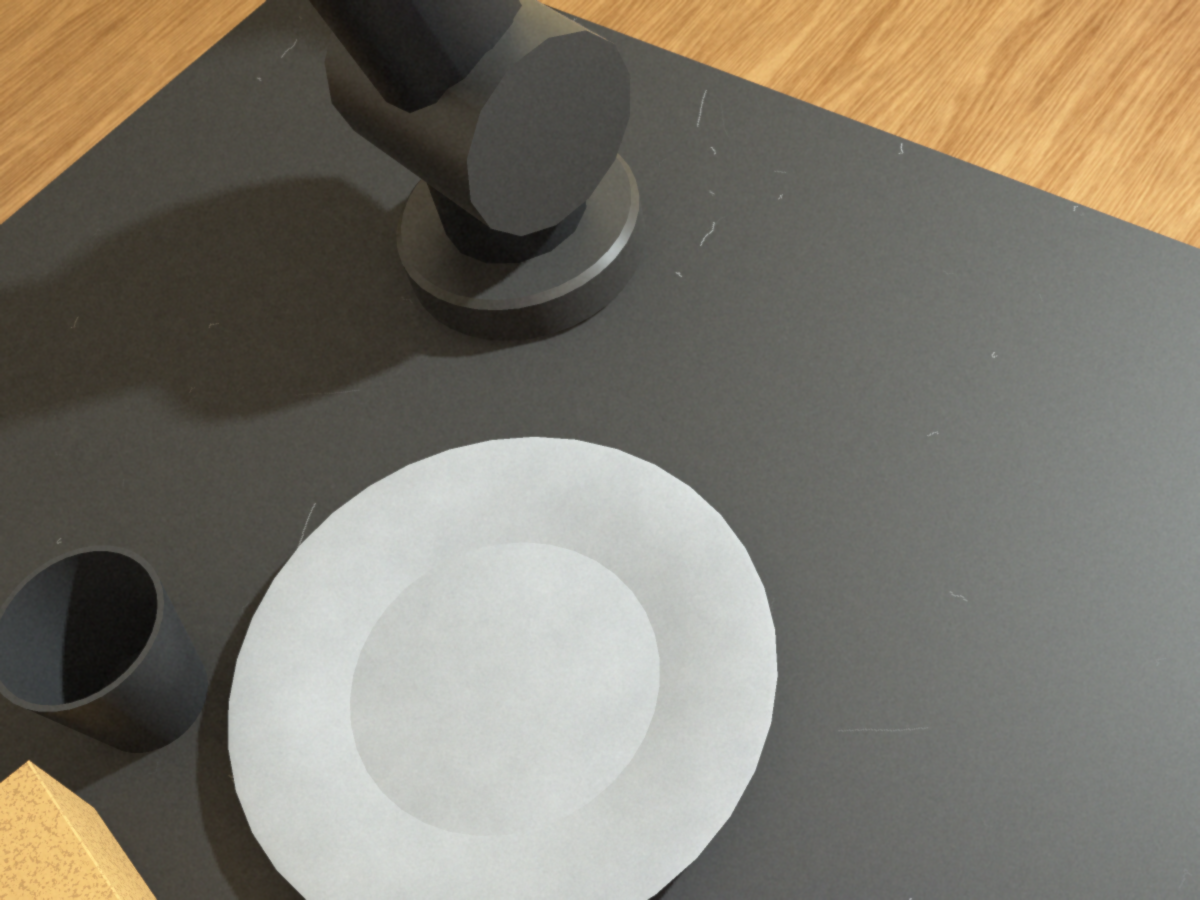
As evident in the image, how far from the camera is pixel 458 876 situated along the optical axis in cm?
59.3

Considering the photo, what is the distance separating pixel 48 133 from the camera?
2222 millimetres

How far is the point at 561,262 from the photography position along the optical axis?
75.4 centimetres

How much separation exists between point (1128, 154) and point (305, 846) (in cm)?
156.9

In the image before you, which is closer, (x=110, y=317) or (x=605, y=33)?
(x=110, y=317)

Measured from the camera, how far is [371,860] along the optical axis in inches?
23.71

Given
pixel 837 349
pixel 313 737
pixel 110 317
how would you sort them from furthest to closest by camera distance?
1. pixel 110 317
2. pixel 837 349
3. pixel 313 737

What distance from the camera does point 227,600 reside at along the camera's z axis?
27.84 inches

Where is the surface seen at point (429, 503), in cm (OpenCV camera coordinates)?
(-8.9, 2.8, 70.5)

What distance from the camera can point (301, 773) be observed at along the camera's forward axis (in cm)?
63.2

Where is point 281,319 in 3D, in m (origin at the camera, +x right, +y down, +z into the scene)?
(-0.191, -0.078, 0.814)

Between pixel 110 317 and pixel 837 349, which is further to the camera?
pixel 110 317

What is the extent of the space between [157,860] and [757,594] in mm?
306

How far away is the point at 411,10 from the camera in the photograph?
603mm

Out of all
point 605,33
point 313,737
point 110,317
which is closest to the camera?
point 313,737

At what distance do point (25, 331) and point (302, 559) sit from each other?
0.288 meters

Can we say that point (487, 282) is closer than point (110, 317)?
Yes

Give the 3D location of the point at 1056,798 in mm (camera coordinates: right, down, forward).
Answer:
(195, 149, 579)

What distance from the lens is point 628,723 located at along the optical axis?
0.627m

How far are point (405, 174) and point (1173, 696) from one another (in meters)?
0.545

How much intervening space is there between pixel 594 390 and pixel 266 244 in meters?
0.253

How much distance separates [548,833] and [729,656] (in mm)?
114

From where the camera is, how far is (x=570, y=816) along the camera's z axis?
1.988ft
